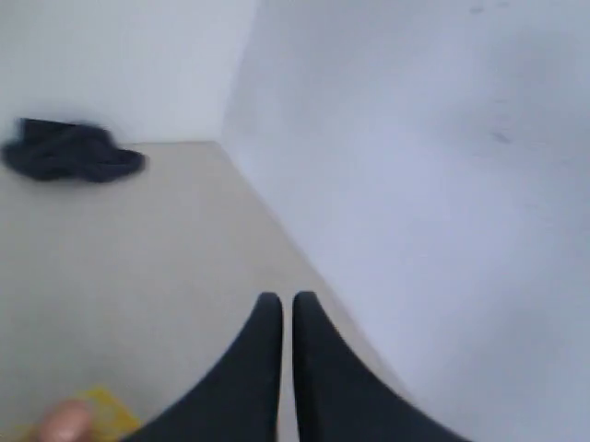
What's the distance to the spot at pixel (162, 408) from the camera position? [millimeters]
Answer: 470 millimeters
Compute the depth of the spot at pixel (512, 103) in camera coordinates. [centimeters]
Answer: 44.3 centimeters
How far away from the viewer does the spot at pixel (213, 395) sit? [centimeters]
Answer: 7.4 centimeters
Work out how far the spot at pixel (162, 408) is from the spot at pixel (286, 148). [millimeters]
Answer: 432 millimeters
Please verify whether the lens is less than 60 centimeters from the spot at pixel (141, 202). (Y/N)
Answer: N
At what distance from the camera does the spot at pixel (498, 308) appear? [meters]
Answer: 0.474 meters
